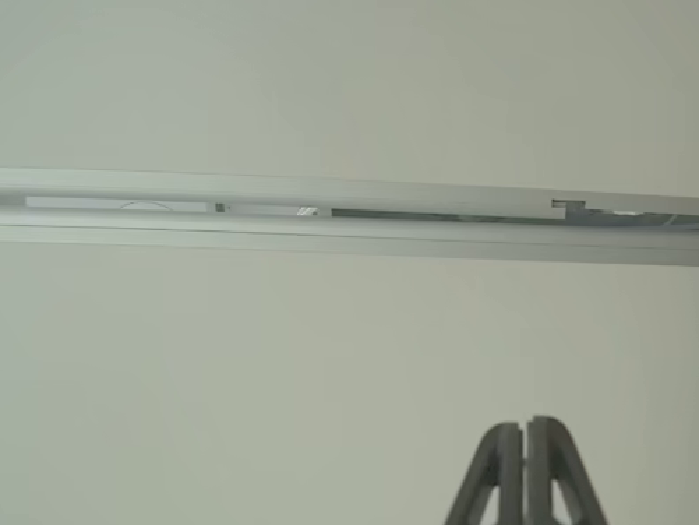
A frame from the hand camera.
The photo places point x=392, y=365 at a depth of 74.6 cm.
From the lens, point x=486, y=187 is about 68.6 cm away.
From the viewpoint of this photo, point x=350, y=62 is 71.0 cm away.
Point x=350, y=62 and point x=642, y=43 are 27.7 cm apart.
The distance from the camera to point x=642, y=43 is 64.4 cm.
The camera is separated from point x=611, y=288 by 71.4 cm.
